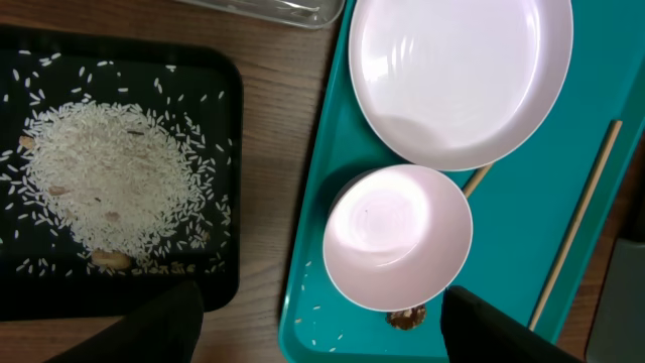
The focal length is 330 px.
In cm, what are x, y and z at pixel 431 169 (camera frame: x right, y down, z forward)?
(8.2, -1.0, 24.7)

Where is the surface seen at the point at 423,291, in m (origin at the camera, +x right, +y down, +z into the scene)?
(0.083, 0.090, 0.270)

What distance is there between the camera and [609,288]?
14.21 inches

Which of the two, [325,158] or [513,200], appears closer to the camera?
[325,158]

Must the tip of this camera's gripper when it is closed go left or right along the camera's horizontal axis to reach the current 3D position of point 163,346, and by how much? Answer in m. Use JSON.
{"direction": "left", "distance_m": 0.036}

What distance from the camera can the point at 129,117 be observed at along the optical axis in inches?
9.13

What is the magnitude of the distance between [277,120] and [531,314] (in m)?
0.340

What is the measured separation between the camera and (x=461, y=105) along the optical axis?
0.906 feet

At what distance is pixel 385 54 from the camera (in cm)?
25.2

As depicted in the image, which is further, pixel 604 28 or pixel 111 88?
pixel 604 28

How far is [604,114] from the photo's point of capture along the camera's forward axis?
0.309 m

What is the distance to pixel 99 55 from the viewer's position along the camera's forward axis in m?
0.219

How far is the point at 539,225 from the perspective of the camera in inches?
12.88

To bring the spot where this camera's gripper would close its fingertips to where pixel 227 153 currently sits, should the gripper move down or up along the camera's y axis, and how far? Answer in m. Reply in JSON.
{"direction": "up", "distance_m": 0.056}

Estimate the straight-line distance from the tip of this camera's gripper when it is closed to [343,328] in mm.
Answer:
243

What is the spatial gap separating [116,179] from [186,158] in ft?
0.167

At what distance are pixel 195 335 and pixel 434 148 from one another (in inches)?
9.34

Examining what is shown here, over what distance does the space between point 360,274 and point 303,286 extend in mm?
53

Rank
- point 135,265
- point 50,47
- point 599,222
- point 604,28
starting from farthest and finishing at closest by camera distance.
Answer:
point 599,222 → point 604,28 → point 135,265 → point 50,47

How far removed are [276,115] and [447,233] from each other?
0.171 metres

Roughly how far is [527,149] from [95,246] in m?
0.378

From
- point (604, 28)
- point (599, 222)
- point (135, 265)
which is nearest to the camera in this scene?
point (135, 265)

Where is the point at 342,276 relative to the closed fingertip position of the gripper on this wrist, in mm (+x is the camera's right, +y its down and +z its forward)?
(16, 42, 170)

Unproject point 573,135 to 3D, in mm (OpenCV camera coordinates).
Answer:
(238, -45, 308)

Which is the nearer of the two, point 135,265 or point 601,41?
point 135,265

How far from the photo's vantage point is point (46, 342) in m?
0.265

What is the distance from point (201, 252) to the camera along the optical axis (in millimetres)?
268
